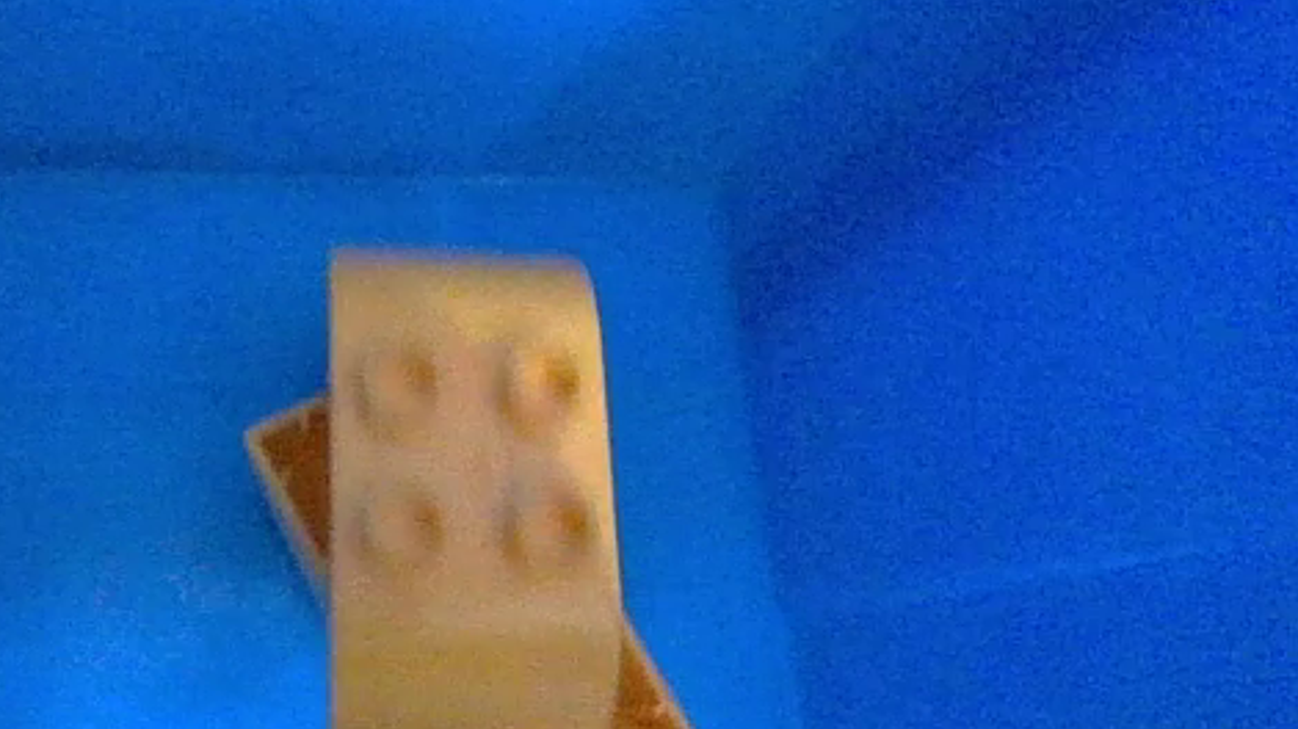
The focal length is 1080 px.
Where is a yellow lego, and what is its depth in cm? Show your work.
Pixel: (476, 561)
Edges: (332, 508), (611, 508)
Span in pixels = 611 - 332 = 279 px
Real span ≈ 2.7 cm
Distance = focal length · real span / span in pixels = 1080 · 2.7 / 279 = 10.5 cm
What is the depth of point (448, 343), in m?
0.10
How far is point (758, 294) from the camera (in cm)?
17.0
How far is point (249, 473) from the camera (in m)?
0.16
